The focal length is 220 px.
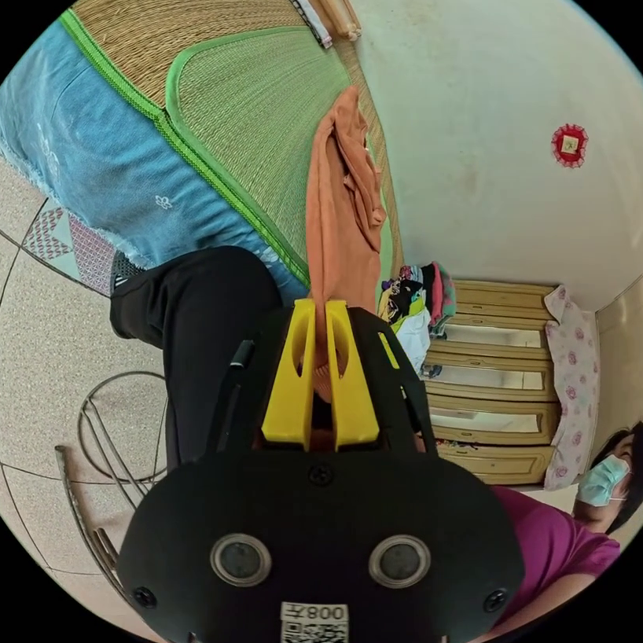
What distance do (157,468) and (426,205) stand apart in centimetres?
265.3

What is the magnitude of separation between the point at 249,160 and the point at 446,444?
8.822 ft

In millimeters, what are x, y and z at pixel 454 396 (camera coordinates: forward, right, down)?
(2092, 1459, 843)

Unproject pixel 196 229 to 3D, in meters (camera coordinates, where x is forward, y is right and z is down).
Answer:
(0.326, -0.218, -0.156)

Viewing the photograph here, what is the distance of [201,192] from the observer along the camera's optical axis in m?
0.262

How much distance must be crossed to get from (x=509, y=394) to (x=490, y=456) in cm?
69.1

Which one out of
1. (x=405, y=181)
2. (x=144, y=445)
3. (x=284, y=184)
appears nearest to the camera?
(x=284, y=184)

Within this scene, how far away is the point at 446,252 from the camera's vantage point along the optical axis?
2.090 m

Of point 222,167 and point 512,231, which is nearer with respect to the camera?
point 222,167

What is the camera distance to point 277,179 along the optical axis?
35.9cm

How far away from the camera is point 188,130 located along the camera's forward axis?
0.184 meters

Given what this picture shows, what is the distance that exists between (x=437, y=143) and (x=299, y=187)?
1.369 metres

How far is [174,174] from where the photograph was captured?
0.218 m

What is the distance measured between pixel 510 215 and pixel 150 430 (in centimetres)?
293.2

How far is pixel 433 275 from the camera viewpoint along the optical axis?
1914mm

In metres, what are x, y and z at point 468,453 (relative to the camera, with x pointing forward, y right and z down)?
(1.773, 1.524, 1.404)

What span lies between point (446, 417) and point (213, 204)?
2.644 m

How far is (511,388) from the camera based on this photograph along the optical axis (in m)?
1.815

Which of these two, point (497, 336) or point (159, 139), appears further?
point (497, 336)

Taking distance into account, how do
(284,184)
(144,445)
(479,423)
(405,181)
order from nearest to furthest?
(284,184)
(144,445)
(405,181)
(479,423)

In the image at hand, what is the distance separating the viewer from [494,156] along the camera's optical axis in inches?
37.47

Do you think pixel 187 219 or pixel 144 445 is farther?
pixel 144 445

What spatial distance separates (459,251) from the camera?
199.3cm
